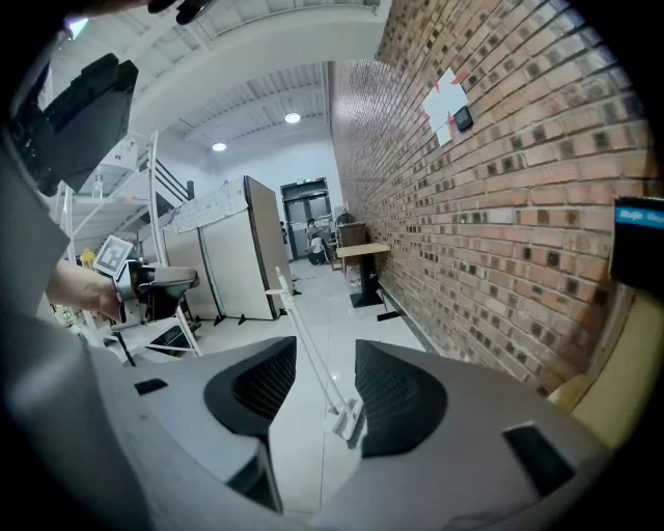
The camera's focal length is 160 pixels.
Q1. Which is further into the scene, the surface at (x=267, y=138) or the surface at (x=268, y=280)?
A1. surface at (x=267, y=138)

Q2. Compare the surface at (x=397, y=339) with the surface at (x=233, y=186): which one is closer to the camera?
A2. surface at (x=397, y=339)

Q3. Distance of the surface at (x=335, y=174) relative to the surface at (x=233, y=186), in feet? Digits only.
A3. 16.6

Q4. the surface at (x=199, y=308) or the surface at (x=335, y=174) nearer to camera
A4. surface at (x=199, y=308)

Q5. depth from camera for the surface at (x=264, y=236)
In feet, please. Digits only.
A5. 6.0

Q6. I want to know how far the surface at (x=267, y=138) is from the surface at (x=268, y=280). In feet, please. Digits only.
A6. 21.9

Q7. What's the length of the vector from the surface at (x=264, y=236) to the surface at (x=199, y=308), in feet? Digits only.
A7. 5.2

